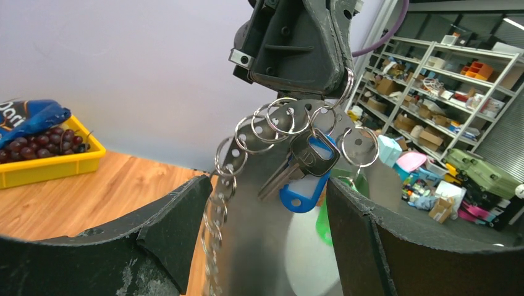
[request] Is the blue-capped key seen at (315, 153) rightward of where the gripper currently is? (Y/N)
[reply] Y
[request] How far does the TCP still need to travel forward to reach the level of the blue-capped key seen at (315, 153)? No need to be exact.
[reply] 1 cm
